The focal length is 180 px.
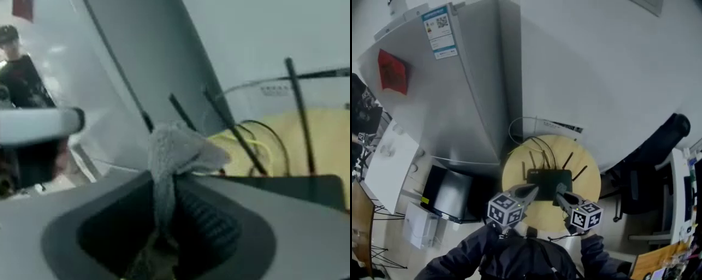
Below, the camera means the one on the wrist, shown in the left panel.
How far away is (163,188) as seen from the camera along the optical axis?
0.368ft

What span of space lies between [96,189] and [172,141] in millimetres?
49

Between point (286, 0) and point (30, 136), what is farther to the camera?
point (286, 0)

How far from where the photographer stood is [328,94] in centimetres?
36.9

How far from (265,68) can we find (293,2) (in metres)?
0.21

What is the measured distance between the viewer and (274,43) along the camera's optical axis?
0.41m

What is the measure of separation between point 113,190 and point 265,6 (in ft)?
1.71

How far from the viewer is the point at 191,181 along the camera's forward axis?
106mm

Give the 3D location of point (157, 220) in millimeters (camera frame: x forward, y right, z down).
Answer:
(121, -11, 53)

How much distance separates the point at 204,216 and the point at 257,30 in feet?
1.70

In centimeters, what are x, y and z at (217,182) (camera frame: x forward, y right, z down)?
(10.1, 2.2, 2.3)

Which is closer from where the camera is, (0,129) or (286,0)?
(0,129)

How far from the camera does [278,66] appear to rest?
0.44 meters

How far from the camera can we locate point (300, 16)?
0.31 meters

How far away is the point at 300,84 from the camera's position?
16.55 inches

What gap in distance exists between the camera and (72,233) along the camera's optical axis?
0.192ft

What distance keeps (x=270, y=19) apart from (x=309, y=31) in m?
0.11

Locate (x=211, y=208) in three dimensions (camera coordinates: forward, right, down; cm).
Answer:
(8.3, 1.6, 3.1)

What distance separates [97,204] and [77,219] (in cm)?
1.3

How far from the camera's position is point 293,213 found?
65 mm
